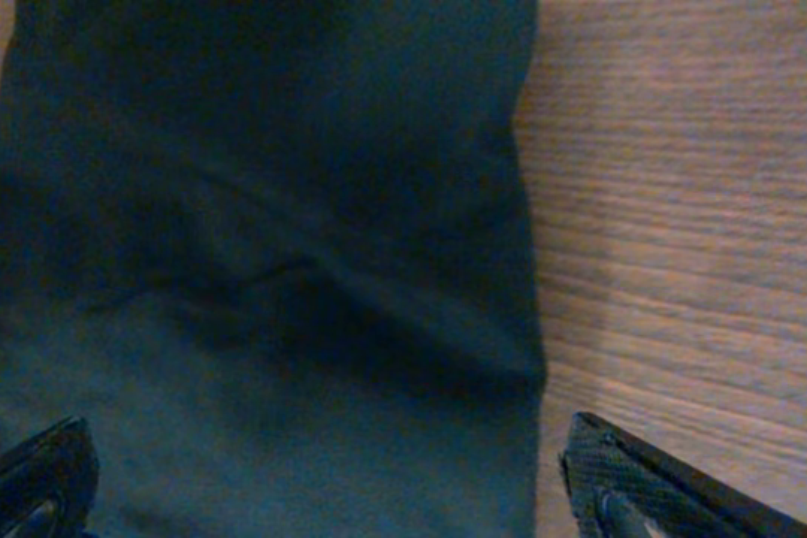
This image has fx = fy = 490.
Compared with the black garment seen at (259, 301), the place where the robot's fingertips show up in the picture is lower.
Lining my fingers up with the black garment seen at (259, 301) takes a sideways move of 2.0 cm to the left.
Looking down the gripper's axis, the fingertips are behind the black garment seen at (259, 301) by 4.6 cm.
